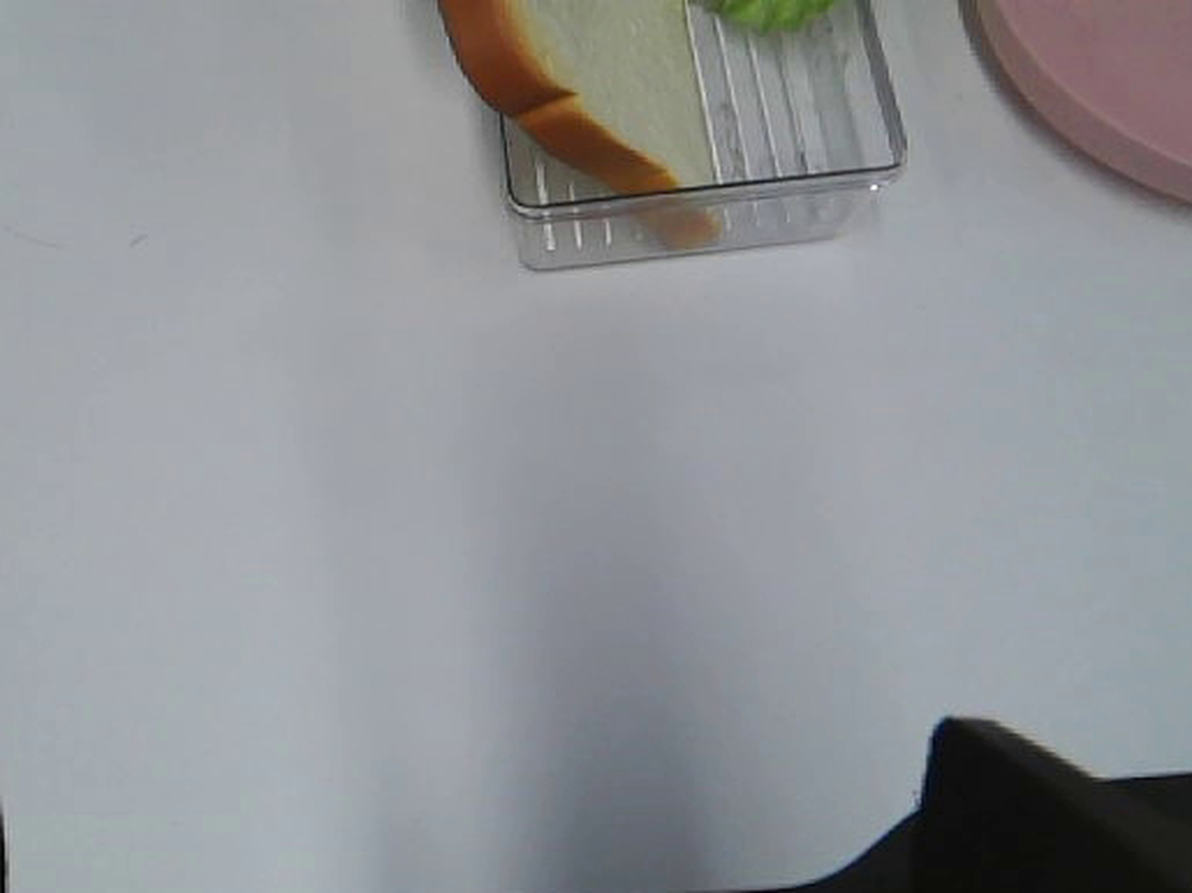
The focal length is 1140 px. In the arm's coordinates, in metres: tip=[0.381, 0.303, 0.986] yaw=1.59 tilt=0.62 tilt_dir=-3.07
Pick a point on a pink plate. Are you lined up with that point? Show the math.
Pink plate: pixel (1107, 70)
Going straight down, the gripper lands at: (471, 800)
Offset right in the image ≈ 0.235 m
Offset up in the image ≈ 0.268 m
Image right, in the arm's axes = (cos(yaw), sin(yaw)) = (cos(1.59), sin(1.59)) = (-0.019, 1.000)
Image up, in the arm's axes = (-sin(yaw), cos(yaw)) = (-1.000, -0.019)
Move = offset right * image right + offset up * image up = 0.235 * (-0.019, 1.000) + 0.268 * (-1.000, -0.019) = (-0.272, 0.230) m
Target = tip + move = (0.381, 0.303) + (-0.272, 0.230) = (0.109, 0.533) m
Distance to move = sqrt((-0.272)^2 + 0.230^2) = 0.356 m
Lined up (within 0.02 m)? 0.356 >= 0.02, so no
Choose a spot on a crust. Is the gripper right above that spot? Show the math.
Crust: pixel (491, 45)
Going straight down, the gripper lands at: (471, 800)
Offset right in the image ≈ 0.005 m
Offset up in the image ≈ 0.209 m
Image right, in the arm's axes = (cos(yaw), sin(yaw)) = (cos(1.59), sin(1.59)) = (-0.019, 1.000)
Image up, in the arm's axes = (-sin(yaw), cos(yaw)) = (-1.000, -0.019)
Move = offset right * image right + offset up * image up = 0.005 * (-0.019, 1.000) + 0.209 * (-1.000, -0.019) = (-0.209, 0.001) m
Target = tip + move = (0.381, 0.303) + (-0.209, 0.001) = (0.172, 0.304) m
Distance to move = sqrt((-0.209)^2 + 0.001^2) = 0.209 m
Lined up (within 0.02 m)? 0.209 >= 0.02, so no
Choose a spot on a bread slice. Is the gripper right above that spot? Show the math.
Bread slice: pixel (579, 79)
Going straight down, the gripper lands at: (471, 800)
Offset right in the image ≈ 0.032 m
Offset up in the image ≈ 0.211 m
Image right, in the arm's axes = (cos(yaw), sin(yaw)) = (cos(1.59), sin(1.59)) = (-0.019, 1.000)
Image up, in the arm's axes = (-sin(yaw), cos(yaw)) = (-1.000, -0.019)
Move = offset right * image right + offset up * image up = 0.032 * (-0.019, 1.000) + 0.211 * (-1.000, -0.019) = (-0.212, 0.028) m
Target = tip + move = (0.381, 0.303) + (-0.212, 0.028) = (0.169, 0.331) m
Distance to move = sqrt((-0.212)^2 + 0.028^2) = 0.214 m
Lined up (within 0.02 m)? 0.214 >= 0.02, so no
